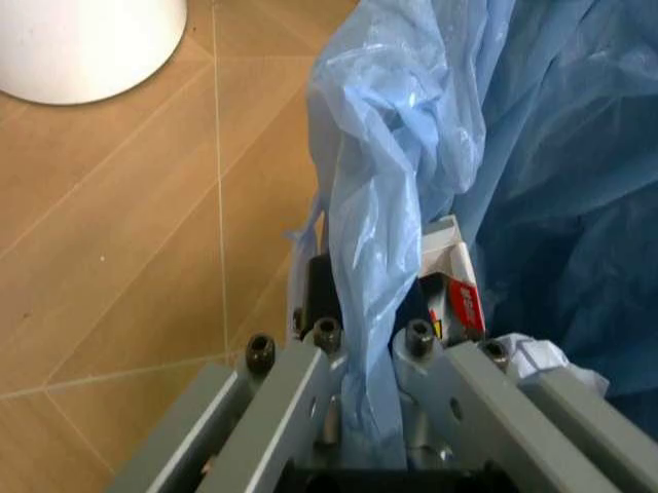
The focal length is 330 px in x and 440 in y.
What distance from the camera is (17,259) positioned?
42.2 cm

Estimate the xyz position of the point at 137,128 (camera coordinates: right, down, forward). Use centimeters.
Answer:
(-29.8, -14.2, 51.8)

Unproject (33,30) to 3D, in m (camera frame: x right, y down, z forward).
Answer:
(-0.385, -0.216, 0.432)

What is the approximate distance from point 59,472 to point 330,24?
26.70 inches

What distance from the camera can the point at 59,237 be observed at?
1.442 feet

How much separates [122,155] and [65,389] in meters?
0.26

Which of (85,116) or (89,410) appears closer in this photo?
(89,410)

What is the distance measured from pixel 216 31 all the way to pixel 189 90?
126 mm

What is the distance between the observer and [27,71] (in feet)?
1.53

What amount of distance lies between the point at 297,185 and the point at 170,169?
193 mm

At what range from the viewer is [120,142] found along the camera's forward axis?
50.6cm

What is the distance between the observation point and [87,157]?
19.22 inches

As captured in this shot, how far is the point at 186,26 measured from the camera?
2.019 feet

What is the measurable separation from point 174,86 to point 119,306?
295 millimetres

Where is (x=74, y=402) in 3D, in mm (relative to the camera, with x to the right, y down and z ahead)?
(-288, 130, 376)

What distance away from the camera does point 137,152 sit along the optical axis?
503mm

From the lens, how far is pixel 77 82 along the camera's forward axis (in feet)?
1.61

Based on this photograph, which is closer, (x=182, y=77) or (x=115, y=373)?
(x=115, y=373)

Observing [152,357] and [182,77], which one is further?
[182,77]

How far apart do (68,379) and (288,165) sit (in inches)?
13.93

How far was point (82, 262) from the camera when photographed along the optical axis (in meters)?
0.43
